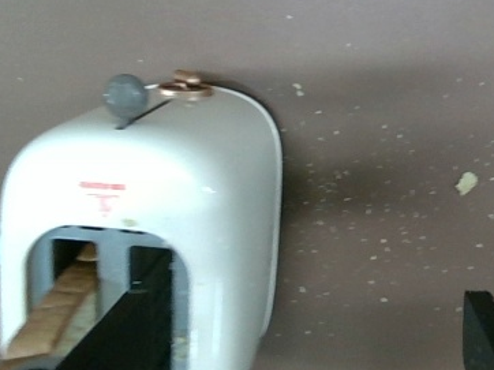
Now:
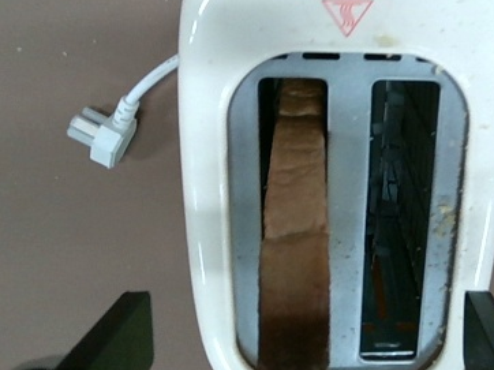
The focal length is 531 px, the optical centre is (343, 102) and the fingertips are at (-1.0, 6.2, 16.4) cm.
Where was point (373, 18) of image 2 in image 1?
[120, 207]
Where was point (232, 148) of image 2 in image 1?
[31, 283]
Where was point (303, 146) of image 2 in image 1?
[70, 289]
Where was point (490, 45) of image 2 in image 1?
[201, 229]
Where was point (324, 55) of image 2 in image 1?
[92, 227]
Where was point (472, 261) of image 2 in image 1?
out of view
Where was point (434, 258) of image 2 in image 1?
out of view
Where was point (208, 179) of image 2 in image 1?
[11, 304]
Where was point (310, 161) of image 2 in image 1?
[65, 302]
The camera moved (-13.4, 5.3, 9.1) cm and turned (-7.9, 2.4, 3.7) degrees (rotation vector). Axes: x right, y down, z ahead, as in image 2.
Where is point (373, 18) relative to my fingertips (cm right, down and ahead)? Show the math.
Match in image 1: (120, 207)
Lens distortion: small
Corrected for the turn = (120, 207) rotated by (7.9, -2.4, -3.7) degrees = (103, 149)
Parallax in x = 103 - 373 = -270 px
Pixels from centre = 103 - 343 = -240 px
Depth = (focal length * move right - pixels from centre * move ahead) / parallax = (531 * (-13.4) - (-240) * 9.1) / (-270) = (-7115.4 - (-2184)) / (-270) = -4931.4 / (-270) = 18.3 cm
Right of the camera = (x - centre x) * depth / focal length = (373 - 343) * 18.3 / 531 = 1.0 cm
Down from the camera = (y - centre y) * depth / focal length = (18 - 102) * 18.3 / 531 = -2.9 cm
Offset = (right, down, depth) - fingertips = (1.0, -2.9, 18.3) - (-1.0, 6.2, 16.4) = (2.0, -9.1, 1.9) cm
Between the fingers? no
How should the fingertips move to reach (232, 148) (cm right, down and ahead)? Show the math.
Match in image 1: (31, 283)
Lens distortion: small
Corrected for the turn = (31, 283) rotated by (7.9, -2.4, -3.7) degrees = (23, 228)
Parallax in x = 23 - 232 = -209 px
Pixels from centre = 23 - 343 = -320 px
Depth = (focal length * move right - pixels from centre * move ahead) / parallax = (531 * (-13.4) - (-320) * 9.1) / (-209) = (-7115.4 - (-2912)) / (-209) = -4203.4 / (-209) = 20.1 cm
Right of the camera = (x - centre x) * depth / focal length = (232 - 343) * 20.1 / 531 = -4.2 cm
Down from the camera = (y - centre y) * depth / focal length = (148 - 102) * 20.1 / 531 = 1.7 cm
Offset = (right, down, depth) - fingertips = (-4.2, 1.7, 20.1) - (-1.0, 6.2, 16.4) = (-3.2, -4.5, 3.7) cm
Between the fingers? no
